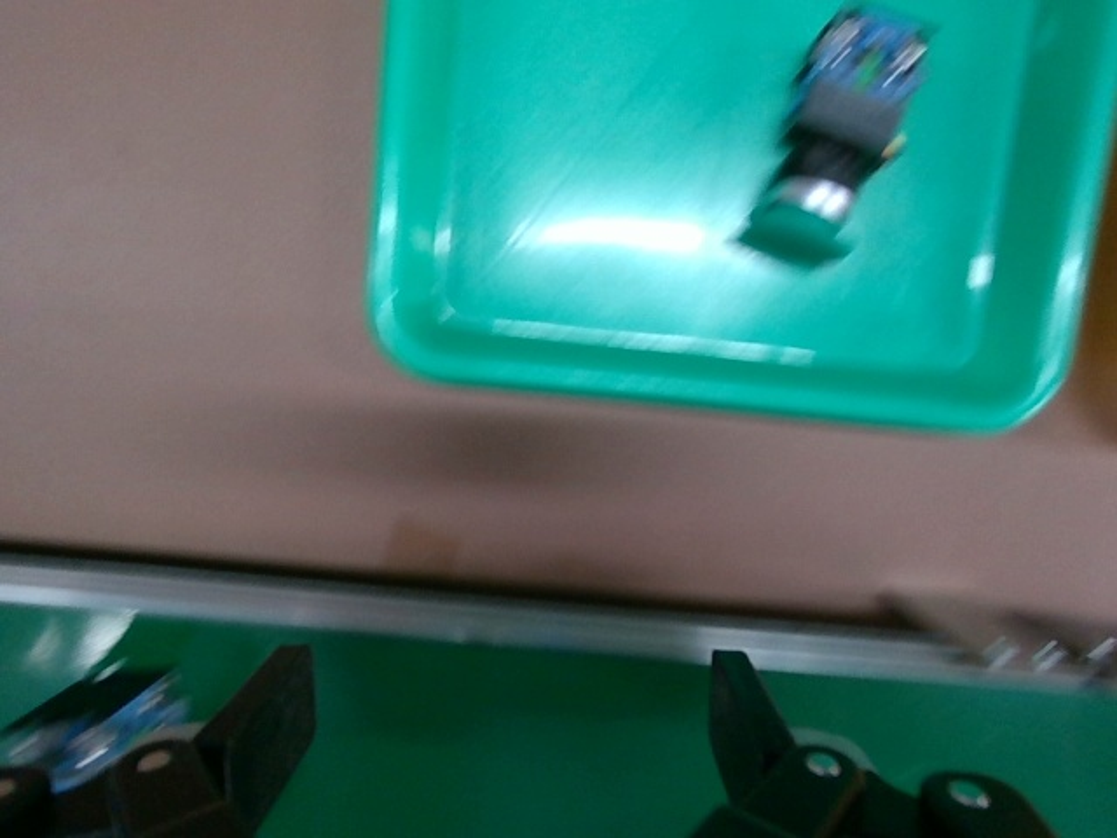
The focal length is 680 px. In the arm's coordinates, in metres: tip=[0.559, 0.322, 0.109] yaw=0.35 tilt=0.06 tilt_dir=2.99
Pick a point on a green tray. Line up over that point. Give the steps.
Green tray: pixel (580, 152)
Spot straight below the gripper: (549, 543)
Offset right in the picture ≈ 0.014 m
Offset up in the picture ≈ 0.154 m
Picture right, in the arm's axes = (cos(yaw), sin(yaw)) = (cos(0.35), sin(0.35)) = (0.939, 0.343)
Picture up, in the arm's axes = (-sin(yaw), cos(yaw)) = (-0.343, 0.939)
Move = offset right × picture right + offset up × picture up = 0.014 × (0.939, 0.343) + 0.154 × (-0.343, 0.939) = (-0.040, 0.149) m
Target = tip + move = (0.559, 0.322) + (-0.040, 0.149) = (0.519, 0.471) m
Length of the move = √((-0.040)² + 0.149²) = 0.154 m
Lined up already (within 0.02 m)? 0.154 ≥ 0.02, so no
